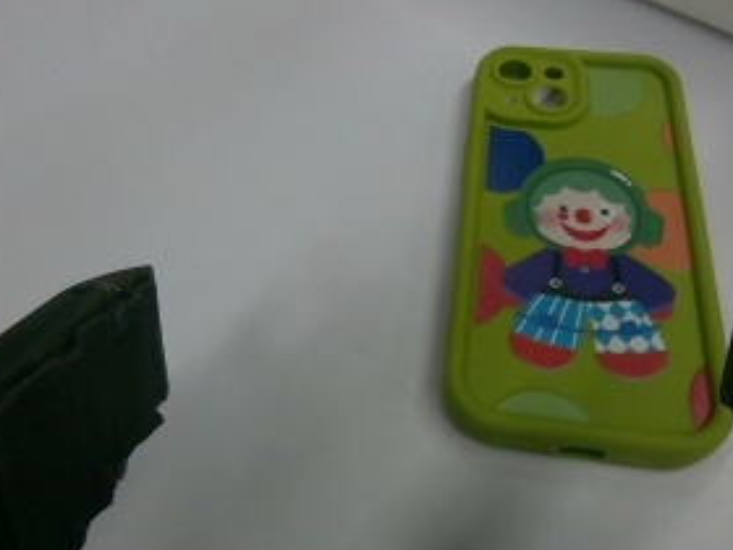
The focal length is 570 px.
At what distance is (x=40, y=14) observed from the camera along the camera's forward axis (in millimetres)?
269

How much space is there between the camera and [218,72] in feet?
0.785

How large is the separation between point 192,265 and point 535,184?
0.380 ft

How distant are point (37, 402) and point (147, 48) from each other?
0.228 m

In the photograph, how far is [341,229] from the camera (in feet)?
0.633

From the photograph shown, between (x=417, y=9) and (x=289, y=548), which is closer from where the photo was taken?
(x=289, y=548)

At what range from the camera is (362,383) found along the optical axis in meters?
0.165

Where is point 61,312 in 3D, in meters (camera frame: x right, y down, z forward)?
(-0.038, 0.005, 0.072)

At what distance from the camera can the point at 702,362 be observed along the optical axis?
0.149 m

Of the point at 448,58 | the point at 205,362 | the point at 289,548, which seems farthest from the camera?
the point at 448,58

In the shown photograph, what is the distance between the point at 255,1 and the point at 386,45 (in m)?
0.070

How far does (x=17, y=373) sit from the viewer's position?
0.061 meters

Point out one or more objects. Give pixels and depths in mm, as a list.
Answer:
- phone (579, 263): 167 mm
- table (160, 127): 225 mm

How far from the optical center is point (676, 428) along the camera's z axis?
0.141 metres

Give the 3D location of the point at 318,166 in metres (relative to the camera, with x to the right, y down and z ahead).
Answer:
(-0.017, -0.040, 0.208)

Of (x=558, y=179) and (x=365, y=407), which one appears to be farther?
(x=558, y=179)

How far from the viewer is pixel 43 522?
6.2cm

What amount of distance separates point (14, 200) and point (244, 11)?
12.8cm
